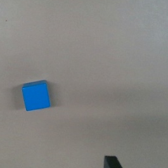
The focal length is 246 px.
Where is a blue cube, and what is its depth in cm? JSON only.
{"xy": [36, 96], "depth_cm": 49.4}
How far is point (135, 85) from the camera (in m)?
0.55
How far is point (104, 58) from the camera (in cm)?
54.0
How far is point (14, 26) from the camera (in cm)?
52.1
